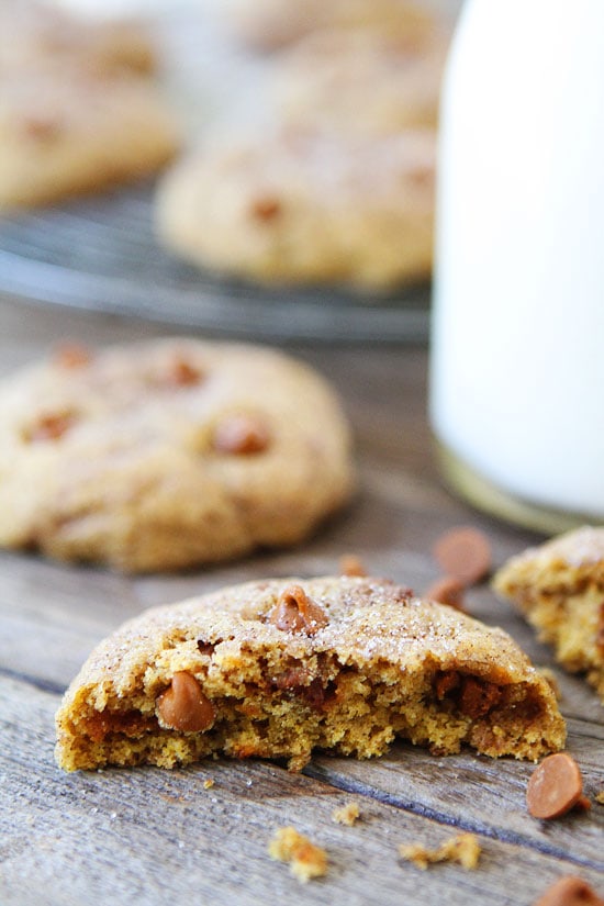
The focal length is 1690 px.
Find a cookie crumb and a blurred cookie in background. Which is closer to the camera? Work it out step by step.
Cookie crumb: at (444, 852), depth: about 22.6 cm
Blurred cookie in background: at (305, 208), depth: about 39.2 cm
Depths: 22.6 < 39.2
Answer: cookie crumb
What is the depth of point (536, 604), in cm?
27.4
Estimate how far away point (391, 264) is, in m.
0.386
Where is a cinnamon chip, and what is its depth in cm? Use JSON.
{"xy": [555, 786], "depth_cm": 23.2}
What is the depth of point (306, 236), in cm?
38.7
